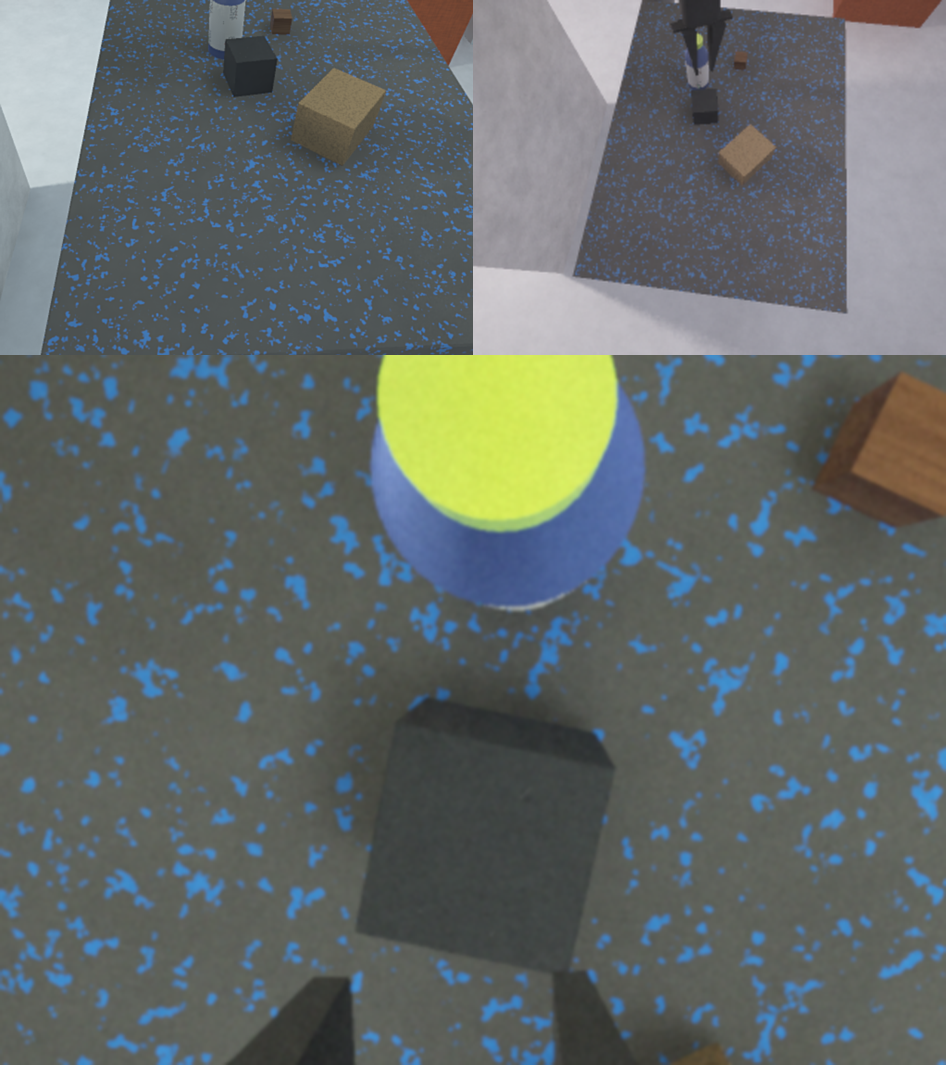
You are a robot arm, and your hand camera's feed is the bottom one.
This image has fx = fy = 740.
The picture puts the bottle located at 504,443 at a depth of 0.092 m.
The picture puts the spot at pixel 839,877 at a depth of 0.244 m.
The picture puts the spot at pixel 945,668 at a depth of 0.232 m.
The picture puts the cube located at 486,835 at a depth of 0.192 m.
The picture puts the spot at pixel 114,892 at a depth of 0.264 m.
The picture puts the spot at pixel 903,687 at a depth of 0.234 m.
